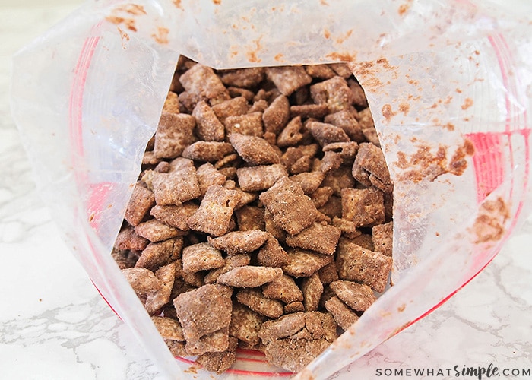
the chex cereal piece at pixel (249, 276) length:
2.4 centimetres
